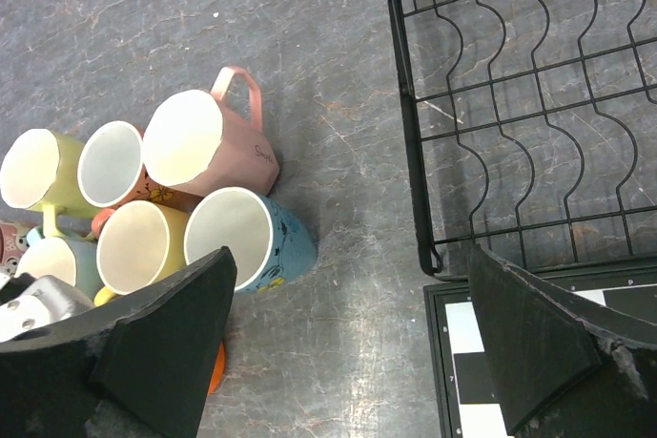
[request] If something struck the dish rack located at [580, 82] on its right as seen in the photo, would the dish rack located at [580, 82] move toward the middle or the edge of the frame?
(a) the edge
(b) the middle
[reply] (b)
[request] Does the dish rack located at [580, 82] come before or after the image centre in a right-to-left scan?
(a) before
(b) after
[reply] (a)
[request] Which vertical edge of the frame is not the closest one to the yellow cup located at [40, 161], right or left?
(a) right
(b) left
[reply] (a)
